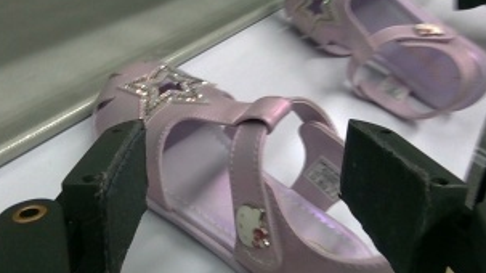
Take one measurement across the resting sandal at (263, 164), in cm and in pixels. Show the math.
Physical size ≈ 8.2 cm
Edge pixels: (203, 243), (311, 102)
Size in the image = √((311 − 203)² + (243 − 102)²) = 178 px
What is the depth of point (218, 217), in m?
0.173
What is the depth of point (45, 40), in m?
0.258
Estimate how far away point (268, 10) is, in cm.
33.7
